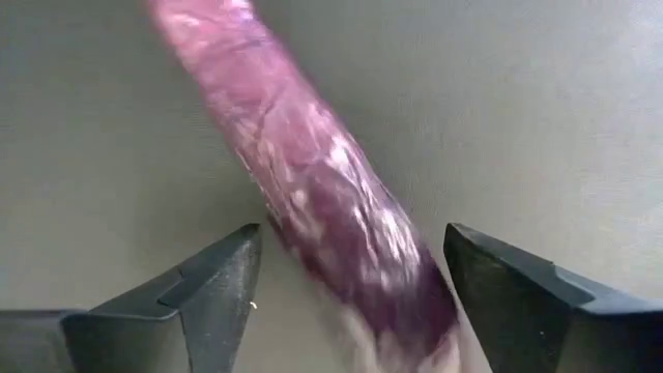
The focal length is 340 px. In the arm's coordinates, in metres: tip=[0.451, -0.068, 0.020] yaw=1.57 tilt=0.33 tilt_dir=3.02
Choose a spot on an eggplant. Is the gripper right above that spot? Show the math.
Eggplant: at (310, 197)
Spot straight below the gripper: (363, 242)
Gap right in the image ≈ -0.017 m
Gap up in the image ≈ 0.016 m
Image right, in the arm's axes = (cos(yaw), sin(yaw)) = (cos(1.57), sin(1.57)) = (0.001, 1.000)
Image up, in the arm's axes = (-sin(yaw), cos(yaw)) = (-1.000, 0.001)
Move = gap right × image right + gap up × image up = -0.017 × (0.001, 1.000) + 0.016 × (-1.000, 0.001) = (-0.016, -0.017) m
Target = tip + move = (0.451, -0.068) + (-0.016, -0.017) = (0.435, -0.085) m
Length of the move = √((-0.016)² + (-0.017)²) = 0.023 m
Lined up (within 0.02 m)? 0.023 ≥ 0.02, so no
